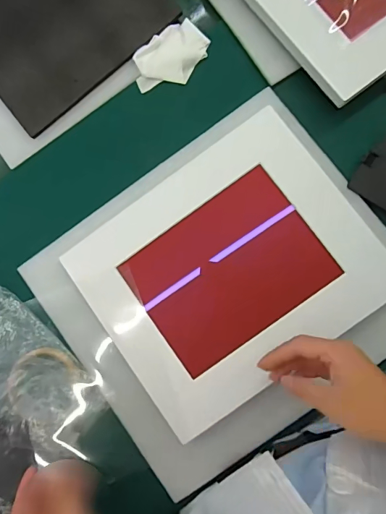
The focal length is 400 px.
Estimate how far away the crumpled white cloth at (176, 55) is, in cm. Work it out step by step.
Edge pixels: (137, 87), (202, 32)
Actual size ≈ 10.5 cm
Size in the image = √((202 - 137)² + (87 - 32)²) = 85 px
Depth = focal length × actual size / size in the image = 400 × 10.5 / 85 = 49.4 cm
